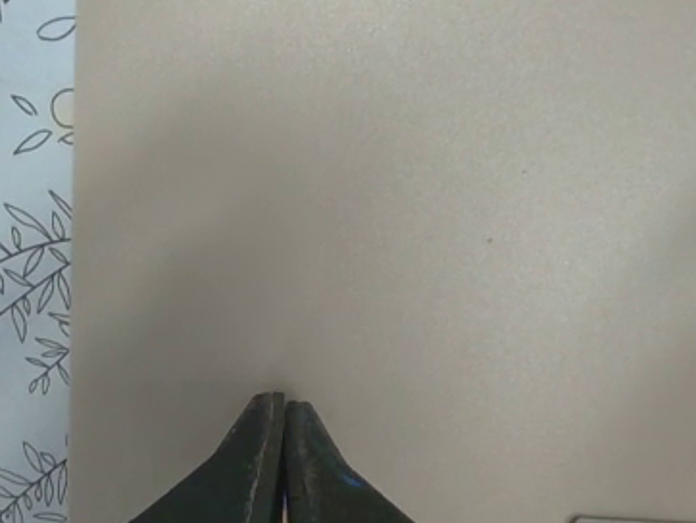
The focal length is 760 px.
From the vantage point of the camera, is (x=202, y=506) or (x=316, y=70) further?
(x=316, y=70)

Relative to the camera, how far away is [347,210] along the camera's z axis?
144 mm

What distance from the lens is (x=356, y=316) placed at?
147mm

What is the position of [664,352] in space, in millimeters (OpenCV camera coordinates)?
(63, 18, 154)

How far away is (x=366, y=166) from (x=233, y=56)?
31 millimetres

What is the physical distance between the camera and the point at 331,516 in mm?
85

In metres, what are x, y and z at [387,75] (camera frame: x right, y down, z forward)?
(0.007, -0.033, 0.141)

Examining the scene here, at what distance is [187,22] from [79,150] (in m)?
0.030

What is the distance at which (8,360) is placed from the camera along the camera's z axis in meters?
0.142

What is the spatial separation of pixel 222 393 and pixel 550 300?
2.63 inches

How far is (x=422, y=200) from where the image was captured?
145 millimetres

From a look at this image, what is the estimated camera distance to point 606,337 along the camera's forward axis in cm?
15.2

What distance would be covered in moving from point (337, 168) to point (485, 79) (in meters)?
0.031

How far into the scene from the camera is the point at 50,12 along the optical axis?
0.438 ft

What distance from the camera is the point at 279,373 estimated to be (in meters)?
0.147

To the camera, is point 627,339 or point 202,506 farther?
point 627,339

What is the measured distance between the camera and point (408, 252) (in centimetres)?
14.6

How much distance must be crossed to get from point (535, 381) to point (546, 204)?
35 mm

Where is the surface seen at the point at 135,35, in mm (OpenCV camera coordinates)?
(-38, -40, 136)

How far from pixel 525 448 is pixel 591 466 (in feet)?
0.048
